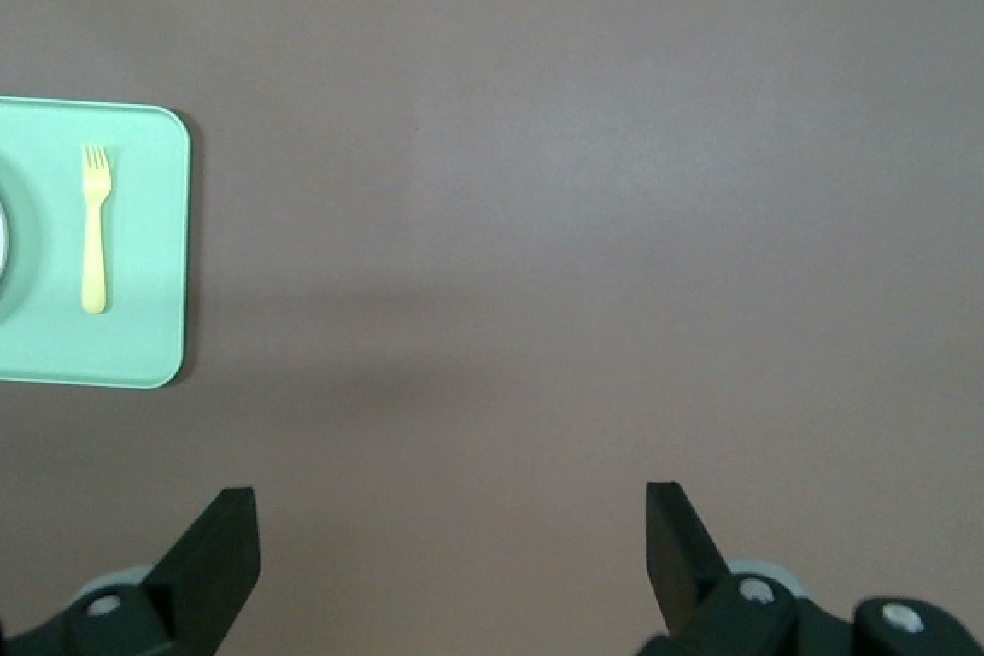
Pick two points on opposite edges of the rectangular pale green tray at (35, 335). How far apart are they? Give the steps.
Real span ≈ 26.5 cm
Edges: (60, 381), (68, 103)
Span in pixels = √((68 − 60)² + (381 − 103)²) = 278 px
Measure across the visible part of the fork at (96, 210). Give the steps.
Real span ≈ 15.8 cm
Edges: (96, 146), (96, 313)
Span in pixels = 313 − 146 = 167 px
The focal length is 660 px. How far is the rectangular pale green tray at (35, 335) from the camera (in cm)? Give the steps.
Distance = focal length × real span / span in pixels = 660 × 26.5 / 278 = 62.9 cm
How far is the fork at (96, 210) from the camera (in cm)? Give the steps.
Distance = focal length × real span / span in pixels = 660 × 15.8 / 167 = 62.4 cm
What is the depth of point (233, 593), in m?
0.135
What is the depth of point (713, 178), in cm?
61.6
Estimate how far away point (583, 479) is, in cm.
63.5
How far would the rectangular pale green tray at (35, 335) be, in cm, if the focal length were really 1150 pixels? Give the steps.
Distance = focal length × real span / span in pixels = 1150 × 26.5 / 278 = 109.6 cm
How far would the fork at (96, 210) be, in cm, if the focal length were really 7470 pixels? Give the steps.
Distance = focal length × real span / span in pixels = 7470 × 15.8 / 167 = 706.7 cm
